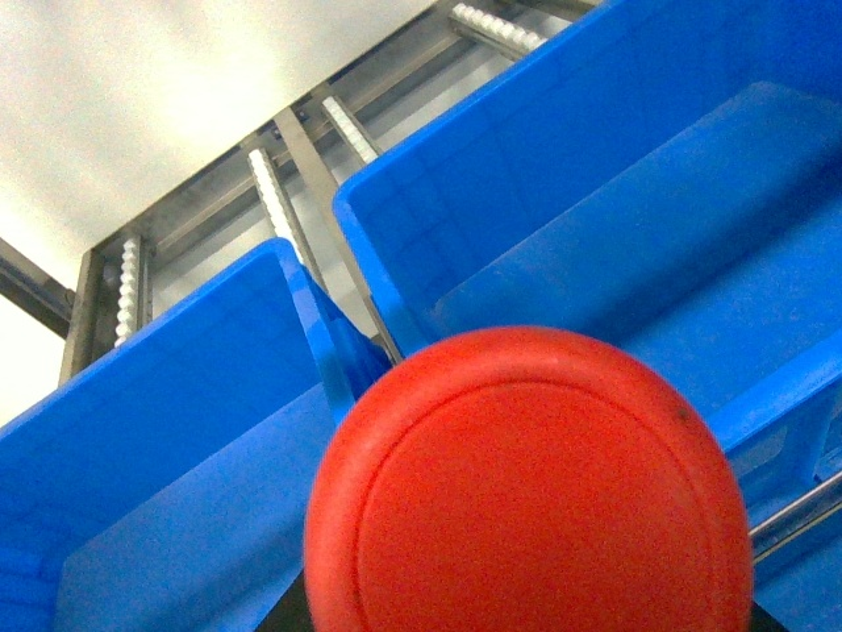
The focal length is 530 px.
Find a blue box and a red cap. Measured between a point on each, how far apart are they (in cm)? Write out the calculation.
Blue box: at (155, 479), depth: about 51.8 cm
Red cap: at (521, 481), depth: about 6.8 cm
Difference in the image plane: about 31.3 cm
Depth difference = 51.8 - 6.8 = 45.0 cm
Total distance = sqrt(difference in the image plane^2 + depth difference^2) = sqrt(31.3^2 + 45.0^2) = 54.8 cm
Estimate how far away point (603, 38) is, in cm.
41.5
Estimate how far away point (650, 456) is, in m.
0.068
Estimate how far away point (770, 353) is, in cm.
36.7
